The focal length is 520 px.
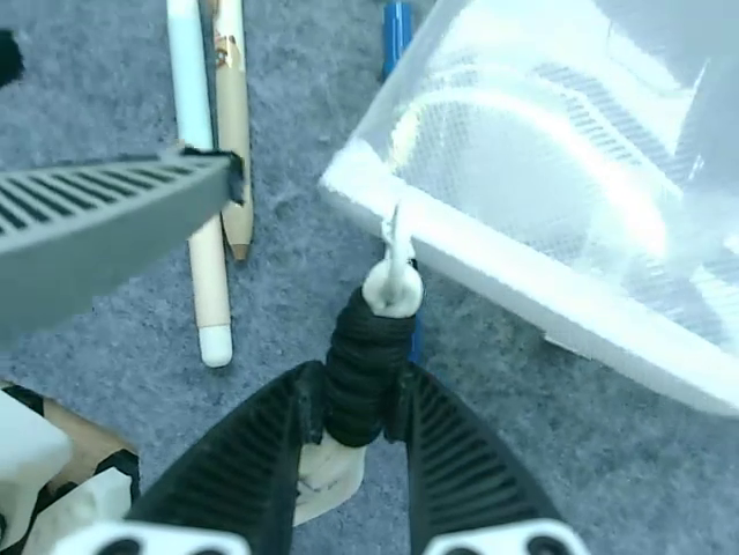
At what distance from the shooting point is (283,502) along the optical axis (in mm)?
90

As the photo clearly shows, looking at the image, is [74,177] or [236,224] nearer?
[74,177]

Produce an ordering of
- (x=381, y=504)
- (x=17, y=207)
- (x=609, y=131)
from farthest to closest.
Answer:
(x=381, y=504), (x=609, y=131), (x=17, y=207)

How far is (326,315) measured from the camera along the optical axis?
0.626 feet

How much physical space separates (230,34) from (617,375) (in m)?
0.18

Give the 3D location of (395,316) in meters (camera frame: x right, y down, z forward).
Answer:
(0.003, 0.009, 0.119)

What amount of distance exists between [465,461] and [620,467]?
4.20 inches

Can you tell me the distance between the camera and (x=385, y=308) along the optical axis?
0.388ft

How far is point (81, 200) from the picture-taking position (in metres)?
0.09

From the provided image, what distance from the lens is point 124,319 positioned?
20.6 cm

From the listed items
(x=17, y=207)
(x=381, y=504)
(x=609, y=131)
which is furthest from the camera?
(x=381, y=504)

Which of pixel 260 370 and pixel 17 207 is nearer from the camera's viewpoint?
pixel 17 207

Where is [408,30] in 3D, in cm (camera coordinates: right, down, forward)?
(0.9, -8.4, 17.7)

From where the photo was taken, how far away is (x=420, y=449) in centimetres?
9.7

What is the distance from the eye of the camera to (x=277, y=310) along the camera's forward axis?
0.19 metres

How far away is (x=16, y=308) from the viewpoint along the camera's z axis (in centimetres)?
8.4

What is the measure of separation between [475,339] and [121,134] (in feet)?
0.52

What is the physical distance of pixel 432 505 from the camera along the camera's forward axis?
83 millimetres

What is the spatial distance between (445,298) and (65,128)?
0.17 meters

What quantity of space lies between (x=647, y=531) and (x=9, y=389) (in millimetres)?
243

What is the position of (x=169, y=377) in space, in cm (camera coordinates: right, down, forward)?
(-8.3, 3.9, 20.3)

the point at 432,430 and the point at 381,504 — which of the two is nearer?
the point at 432,430

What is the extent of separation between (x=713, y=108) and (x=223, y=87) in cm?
16.4
